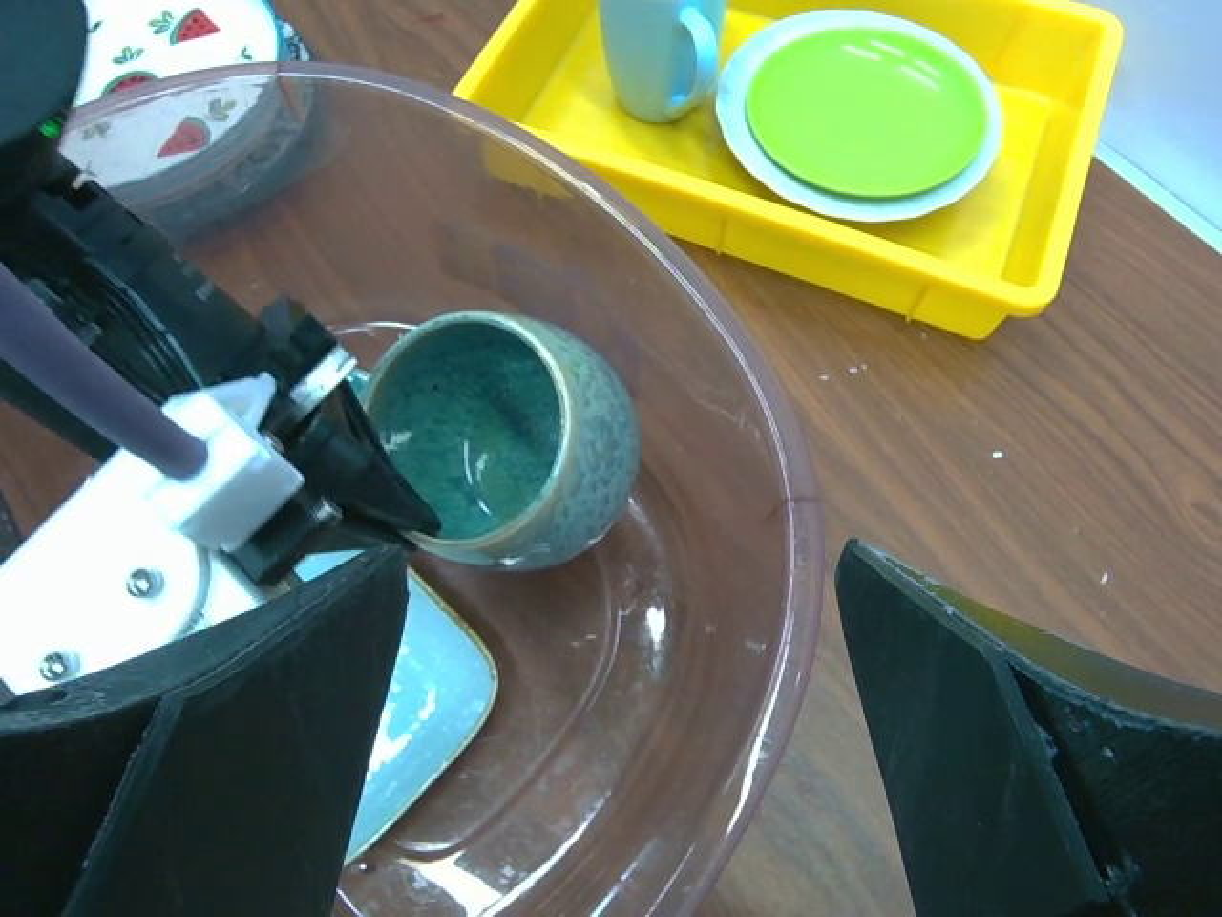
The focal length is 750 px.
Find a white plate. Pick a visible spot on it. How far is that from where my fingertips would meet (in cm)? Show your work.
Where the fingertips would meet: at (619, 561), depth ≈ 14.9 cm
White plate: at (770, 39), depth ≈ 50.3 cm
Forward = object depth - fingertip depth = 50.3 - 14.9 = 35.4 cm
Right of the fingertips ≈ 9.9 cm
Down from the fingertips ≈ -30.9 cm
Straight-line distance = sqrt(forward^2 + right^2 + down^2) = sqrt(35.4^2 + 9.9^2 + (-30.9)^2) = 48.0 cm
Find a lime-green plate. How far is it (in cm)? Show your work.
Pixel: (863, 109)
Opposite edges: (747, 112), (986, 112)
Apparent size = 986 - 747 = 239 px
Real size ≈ 15.1 cm
Depth = focal length * real size / apparent size = 750 * 15.1 / 239 = 47.4 cm
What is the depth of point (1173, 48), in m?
0.47
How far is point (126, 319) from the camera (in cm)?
17.8
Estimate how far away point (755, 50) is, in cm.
49.9
